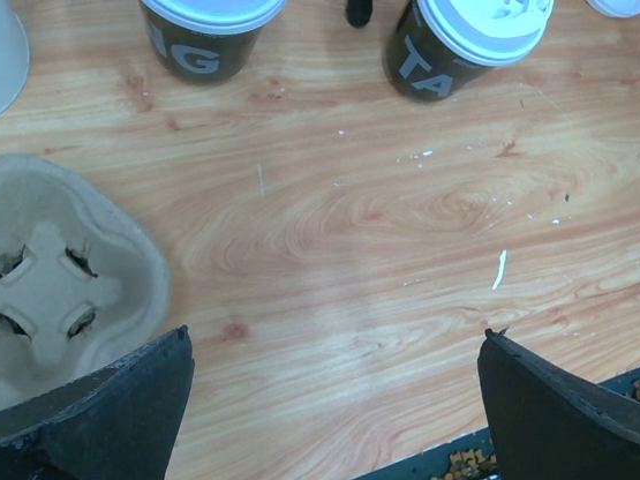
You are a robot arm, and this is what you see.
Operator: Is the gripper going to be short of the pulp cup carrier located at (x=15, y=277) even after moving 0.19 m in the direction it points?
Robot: No
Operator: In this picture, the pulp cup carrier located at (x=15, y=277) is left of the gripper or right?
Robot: I'd say left.
